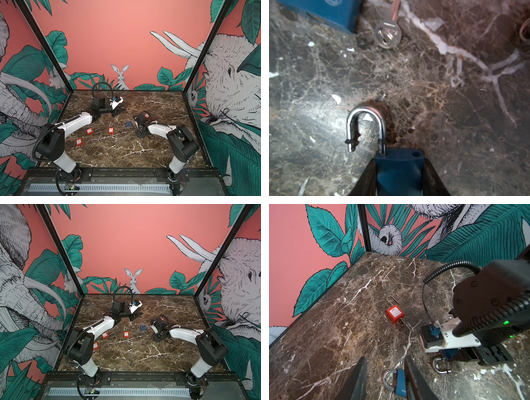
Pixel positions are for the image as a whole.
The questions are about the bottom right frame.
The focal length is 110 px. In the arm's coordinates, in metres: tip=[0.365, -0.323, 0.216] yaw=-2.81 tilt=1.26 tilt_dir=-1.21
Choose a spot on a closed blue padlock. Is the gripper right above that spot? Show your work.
Closed blue padlock: at (400, 380)
Spot straight below the gripper: (392, 395)
Offset right in the image ≈ 0.018 m
Offset up in the image ≈ 0.021 m
Image right, in the arm's axes = (cos(yaw), sin(yaw)) = (cos(-2.81), sin(-2.81)) = (-0.946, -0.326)
Image up, in the arm's axes = (-sin(yaw), cos(yaw)) = (0.326, -0.946)
Move = offset right × image right + offset up × image up = 0.018 × (-0.946, -0.326) + 0.021 × (0.326, -0.946) = (-0.010, -0.026) m
Goal = tip + move = (0.365, -0.323) + (-0.010, -0.026) = (0.355, -0.349) m
Distance to move = √((-0.010)² + (-0.026)²) = 0.028 m
Lined up (within 0.02 m)? 0.028 ≥ 0.02, so no
